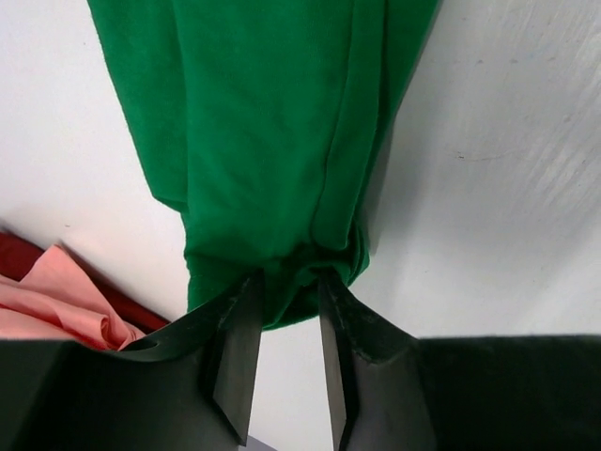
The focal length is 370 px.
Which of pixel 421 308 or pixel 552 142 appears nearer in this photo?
pixel 552 142

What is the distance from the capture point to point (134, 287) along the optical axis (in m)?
0.313

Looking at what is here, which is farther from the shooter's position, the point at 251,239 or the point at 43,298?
the point at 43,298

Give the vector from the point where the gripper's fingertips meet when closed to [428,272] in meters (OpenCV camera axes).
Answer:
(0.061, 0.002, 0.011)

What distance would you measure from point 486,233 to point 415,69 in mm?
66

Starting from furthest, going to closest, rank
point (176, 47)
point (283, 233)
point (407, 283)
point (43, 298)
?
1. point (43, 298)
2. point (407, 283)
3. point (283, 233)
4. point (176, 47)

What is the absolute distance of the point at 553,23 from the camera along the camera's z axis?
3.62 inches

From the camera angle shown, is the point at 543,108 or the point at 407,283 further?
the point at 407,283

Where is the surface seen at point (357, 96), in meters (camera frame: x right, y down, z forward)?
(0.016, -0.039, 0.106)

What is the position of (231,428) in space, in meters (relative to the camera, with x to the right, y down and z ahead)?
(-0.016, 0.045, 0.083)

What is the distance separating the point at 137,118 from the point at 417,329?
0.530 feet

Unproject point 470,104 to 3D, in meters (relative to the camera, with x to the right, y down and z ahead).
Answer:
(0.052, -0.039, 0.112)

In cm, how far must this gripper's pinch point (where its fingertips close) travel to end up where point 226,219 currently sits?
3.3

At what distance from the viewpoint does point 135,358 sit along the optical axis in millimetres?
41

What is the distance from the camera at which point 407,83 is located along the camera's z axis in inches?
4.56

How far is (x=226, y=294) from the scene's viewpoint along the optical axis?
0.350ft

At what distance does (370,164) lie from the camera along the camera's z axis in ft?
0.443

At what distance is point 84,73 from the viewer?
17.8 centimetres

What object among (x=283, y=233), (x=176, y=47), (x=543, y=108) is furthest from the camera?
(x=283, y=233)

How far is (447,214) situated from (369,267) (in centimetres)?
4.9

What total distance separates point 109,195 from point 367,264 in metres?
0.176

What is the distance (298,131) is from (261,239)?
5.2 cm

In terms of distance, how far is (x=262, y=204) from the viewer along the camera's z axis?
0.468 ft

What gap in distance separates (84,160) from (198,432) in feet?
0.698

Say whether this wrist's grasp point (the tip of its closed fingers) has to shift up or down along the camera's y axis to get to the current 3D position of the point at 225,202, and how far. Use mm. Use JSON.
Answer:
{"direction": "up", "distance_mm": 28}

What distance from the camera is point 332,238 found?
136mm

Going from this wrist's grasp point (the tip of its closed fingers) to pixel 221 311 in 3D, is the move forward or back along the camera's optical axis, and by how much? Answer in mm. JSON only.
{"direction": "back", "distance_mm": 56}
